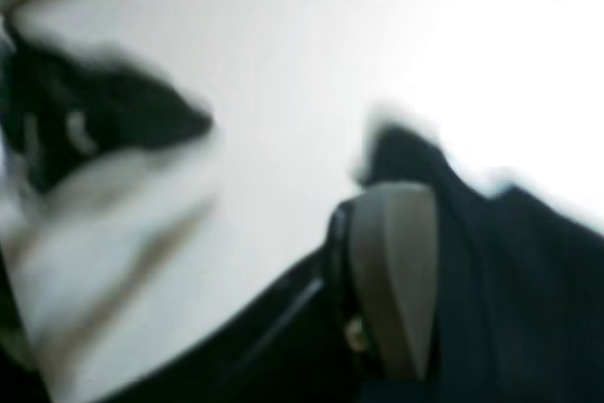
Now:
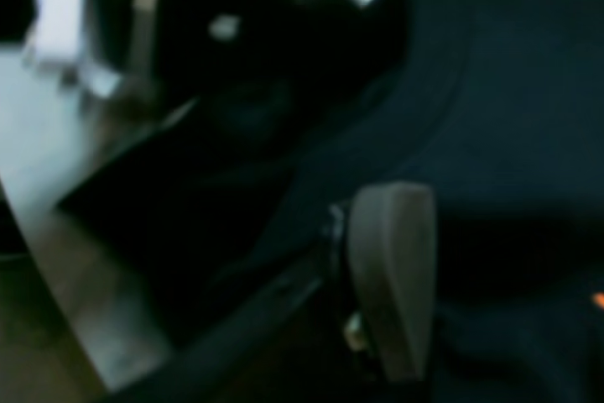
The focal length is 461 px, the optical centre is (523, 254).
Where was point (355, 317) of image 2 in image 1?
on the gripper
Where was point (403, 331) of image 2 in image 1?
on the gripper
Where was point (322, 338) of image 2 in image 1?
on the gripper
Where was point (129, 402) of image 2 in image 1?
on the gripper
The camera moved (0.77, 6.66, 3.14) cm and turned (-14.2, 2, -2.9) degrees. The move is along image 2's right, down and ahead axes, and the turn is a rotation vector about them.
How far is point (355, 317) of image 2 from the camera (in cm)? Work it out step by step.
In image 1: it moves with the camera, so can't triangulate
Estimated depth ≈ 8.5 cm
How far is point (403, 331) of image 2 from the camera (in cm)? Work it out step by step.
In image 1: it moves with the camera, so can't triangulate
Estimated depth ≈ 8.7 cm
